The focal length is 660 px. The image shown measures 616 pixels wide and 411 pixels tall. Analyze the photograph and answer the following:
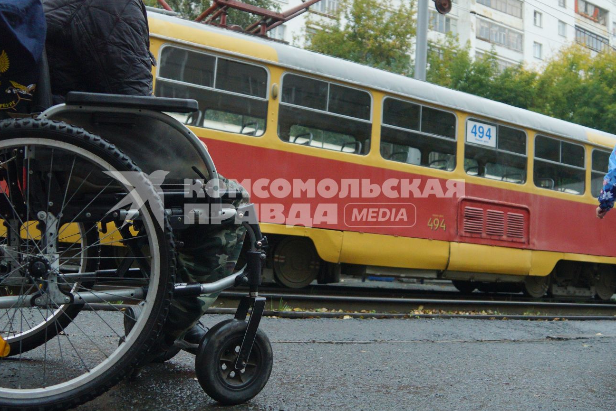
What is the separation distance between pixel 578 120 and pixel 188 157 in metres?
27.9

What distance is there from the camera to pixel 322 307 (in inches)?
260

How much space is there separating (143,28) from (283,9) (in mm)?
40807

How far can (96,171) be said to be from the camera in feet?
6.51

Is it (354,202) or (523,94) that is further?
(523,94)

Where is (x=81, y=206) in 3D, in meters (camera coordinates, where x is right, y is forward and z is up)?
(-0.72, 2.09, 0.00)

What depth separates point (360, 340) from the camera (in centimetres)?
403

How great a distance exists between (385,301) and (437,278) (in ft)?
7.35

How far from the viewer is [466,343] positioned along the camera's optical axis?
4207 millimetres

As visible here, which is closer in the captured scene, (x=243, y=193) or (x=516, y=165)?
(x=243, y=193)

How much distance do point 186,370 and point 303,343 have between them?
3.48 feet

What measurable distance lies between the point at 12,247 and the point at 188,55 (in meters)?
5.29

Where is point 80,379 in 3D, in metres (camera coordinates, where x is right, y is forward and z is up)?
(-0.65, 1.88, -0.50)

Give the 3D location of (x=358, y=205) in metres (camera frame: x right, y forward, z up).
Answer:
(0.61, 8.18, 0.00)

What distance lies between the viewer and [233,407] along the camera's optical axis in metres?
2.24

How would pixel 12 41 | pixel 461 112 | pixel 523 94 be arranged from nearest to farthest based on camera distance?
pixel 12 41, pixel 461 112, pixel 523 94

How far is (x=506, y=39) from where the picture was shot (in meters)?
52.2

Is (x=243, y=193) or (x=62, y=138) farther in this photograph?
(x=243, y=193)

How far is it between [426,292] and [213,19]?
18.6 feet

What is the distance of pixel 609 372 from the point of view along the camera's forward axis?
3458 mm

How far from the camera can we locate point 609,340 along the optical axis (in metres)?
4.77

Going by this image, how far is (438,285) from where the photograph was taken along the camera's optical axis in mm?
14262

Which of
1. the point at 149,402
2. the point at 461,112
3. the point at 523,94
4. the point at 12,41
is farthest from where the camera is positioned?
the point at 523,94
